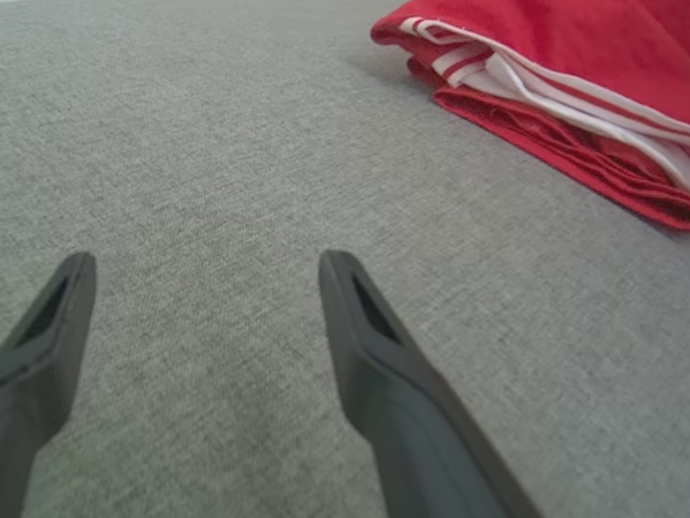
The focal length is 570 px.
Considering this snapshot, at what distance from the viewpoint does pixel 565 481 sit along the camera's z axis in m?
0.137

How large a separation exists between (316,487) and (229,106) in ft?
0.510

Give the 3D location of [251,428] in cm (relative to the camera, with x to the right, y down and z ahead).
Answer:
(-1.9, 3.5, 11.6)

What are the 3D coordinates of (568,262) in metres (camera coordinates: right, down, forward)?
(0.071, 0.001, 0.209)

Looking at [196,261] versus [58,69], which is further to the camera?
[58,69]

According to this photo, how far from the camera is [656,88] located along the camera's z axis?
272 millimetres

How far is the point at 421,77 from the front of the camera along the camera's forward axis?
0.313 m

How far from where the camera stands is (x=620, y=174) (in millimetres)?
257

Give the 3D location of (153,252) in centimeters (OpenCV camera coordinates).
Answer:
(-4.9, -0.1, 14.2)

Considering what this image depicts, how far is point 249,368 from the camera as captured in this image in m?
0.126

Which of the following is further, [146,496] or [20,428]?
[146,496]

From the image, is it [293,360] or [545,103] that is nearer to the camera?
[293,360]

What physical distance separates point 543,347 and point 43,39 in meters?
0.240

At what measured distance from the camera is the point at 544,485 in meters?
0.135

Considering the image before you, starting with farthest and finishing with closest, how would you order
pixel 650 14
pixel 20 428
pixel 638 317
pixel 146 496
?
pixel 650 14
pixel 638 317
pixel 146 496
pixel 20 428

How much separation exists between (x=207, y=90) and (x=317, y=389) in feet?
0.491

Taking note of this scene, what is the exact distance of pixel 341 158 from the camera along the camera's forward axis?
0.213 meters

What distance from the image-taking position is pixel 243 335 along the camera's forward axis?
0.435 ft

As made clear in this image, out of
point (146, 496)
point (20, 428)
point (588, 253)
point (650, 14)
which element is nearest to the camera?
point (20, 428)

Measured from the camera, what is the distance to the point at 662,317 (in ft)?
0.656

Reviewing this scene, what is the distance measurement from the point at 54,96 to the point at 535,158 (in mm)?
205

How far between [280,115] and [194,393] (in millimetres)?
141

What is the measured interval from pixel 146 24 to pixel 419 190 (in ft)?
0.599
